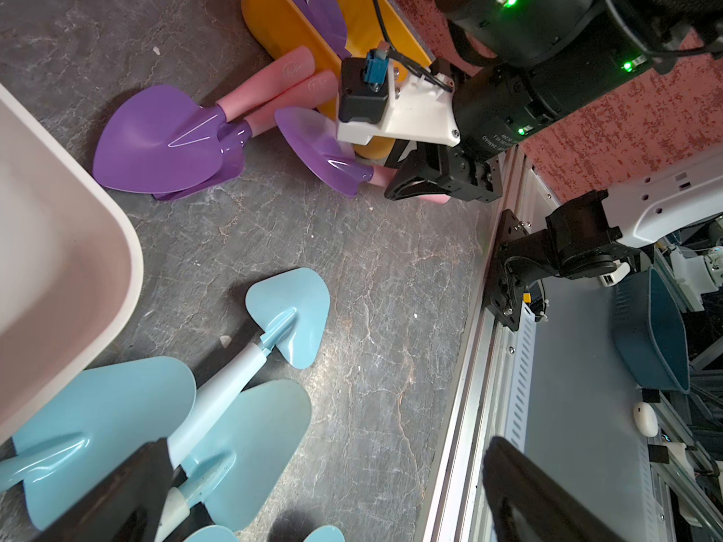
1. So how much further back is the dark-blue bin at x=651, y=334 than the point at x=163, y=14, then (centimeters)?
Approximately 39.3cm.
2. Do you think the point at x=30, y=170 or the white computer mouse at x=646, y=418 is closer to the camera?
The point at x=30, y=170.
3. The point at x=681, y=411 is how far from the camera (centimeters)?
Approximately 77.4cm.
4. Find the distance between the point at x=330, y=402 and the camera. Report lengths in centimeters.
Approximately 27.7cm.
